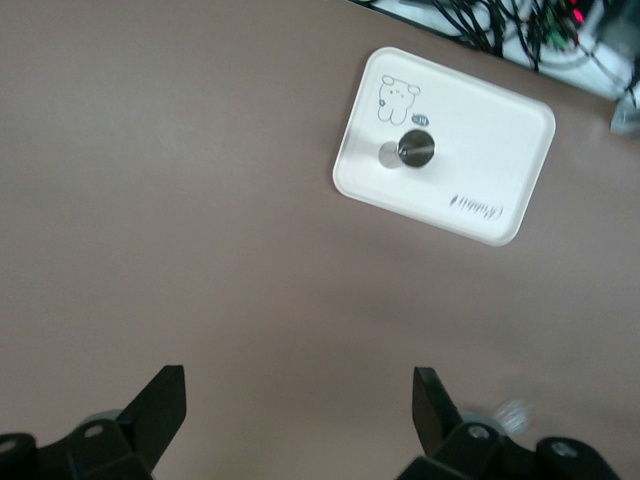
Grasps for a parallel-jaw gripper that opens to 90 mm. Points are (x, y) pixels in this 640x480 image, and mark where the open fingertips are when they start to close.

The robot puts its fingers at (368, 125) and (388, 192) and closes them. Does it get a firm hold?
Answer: No

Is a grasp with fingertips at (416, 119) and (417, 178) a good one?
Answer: Yes

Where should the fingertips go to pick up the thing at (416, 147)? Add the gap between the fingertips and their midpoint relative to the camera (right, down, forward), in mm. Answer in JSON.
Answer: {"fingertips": [[405, 123], [417, 175]], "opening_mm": 69, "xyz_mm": [114, -122, 500]}

